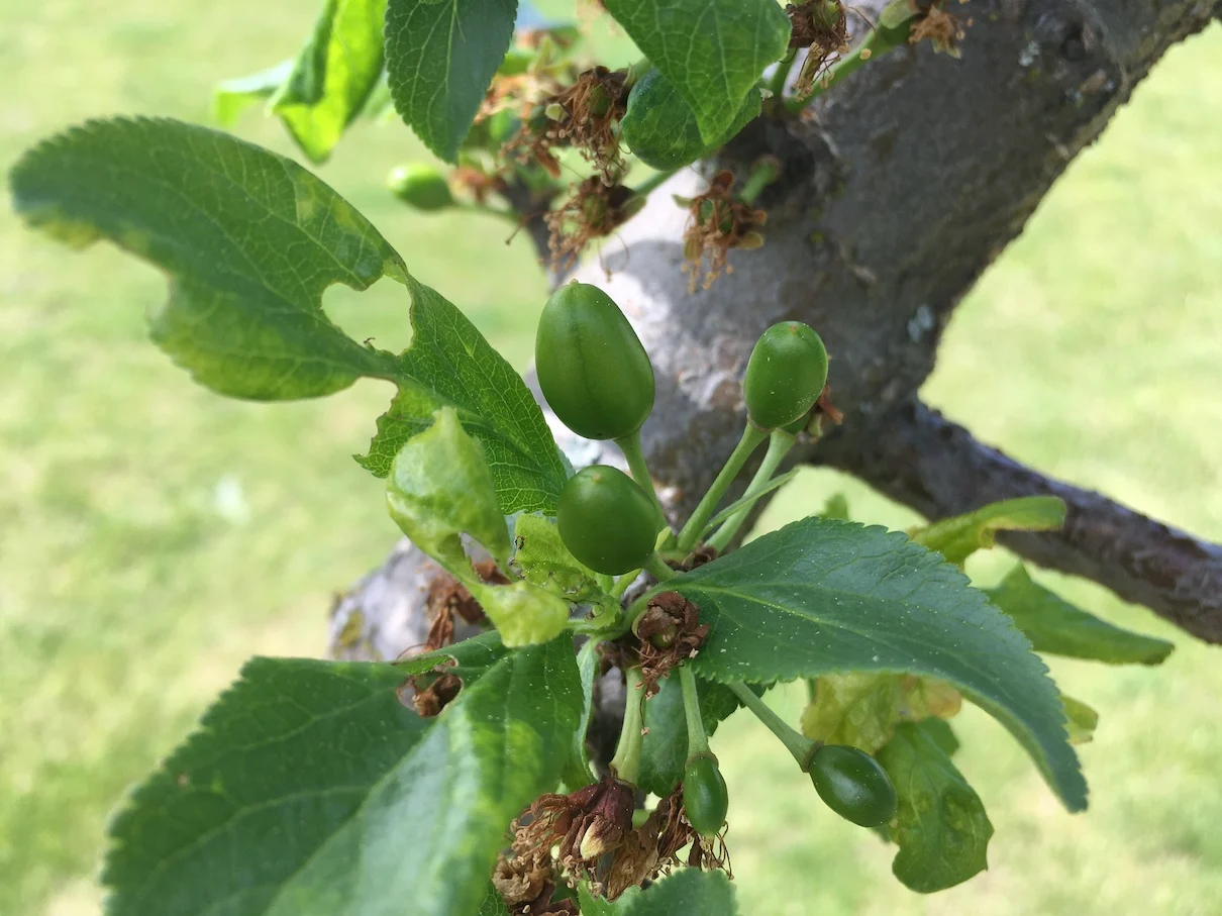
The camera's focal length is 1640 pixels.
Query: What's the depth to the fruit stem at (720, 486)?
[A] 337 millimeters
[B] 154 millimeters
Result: B
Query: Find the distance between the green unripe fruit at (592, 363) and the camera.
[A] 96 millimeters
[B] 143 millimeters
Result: B
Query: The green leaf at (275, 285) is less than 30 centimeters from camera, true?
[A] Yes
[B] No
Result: A
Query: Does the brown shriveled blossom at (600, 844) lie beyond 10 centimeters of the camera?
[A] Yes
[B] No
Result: A
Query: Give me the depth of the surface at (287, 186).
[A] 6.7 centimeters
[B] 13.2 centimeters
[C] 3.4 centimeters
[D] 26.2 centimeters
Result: B
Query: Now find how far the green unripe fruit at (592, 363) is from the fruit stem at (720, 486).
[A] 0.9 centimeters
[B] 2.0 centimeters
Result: B
